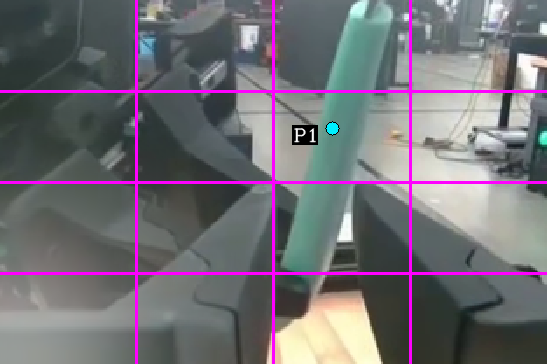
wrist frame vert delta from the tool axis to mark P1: Up by 0.5 inches
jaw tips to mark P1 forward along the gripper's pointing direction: 0.6 inches
